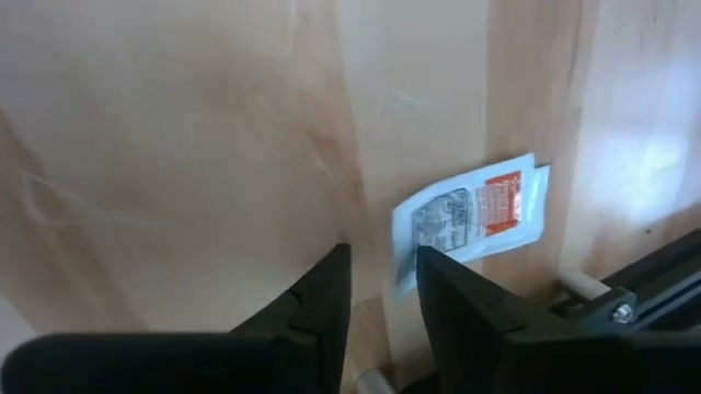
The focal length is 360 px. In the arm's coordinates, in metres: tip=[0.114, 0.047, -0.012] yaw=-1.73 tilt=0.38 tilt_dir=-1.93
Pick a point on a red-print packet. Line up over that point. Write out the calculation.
Red-print packet: pixel (474, 219)
Spot straight below the gripper: (372, 241)
Error right in the image ~ 0.039 m
Error up in the image ~ 0.001 m
Image right, in the arm's axes = (cos(yaw), sin(yaw)) = (cos(-1.73), sin(-1.73)) = (-0.159, -0.987)
Image up, in the arm's axes = (-sin(yaw), cos(yaw)) = (0.987, -0.159)
Move = error right * image right + error up * image up = 0.039 * (-0.159, -0.987) + 0.001 * (0.987, -0.159) = (-0.005, -0.039) m
Target = tip + move = (0.114, 0.047) + (-0.005, -0.039) = (0.109, 0.008) m
Distance to move = sqrt((-0.005)**2 + (-0.039)**2) = 0.039 m
Lined up before moving (within 0.02 m)? 0.039 >= 0.02, so no
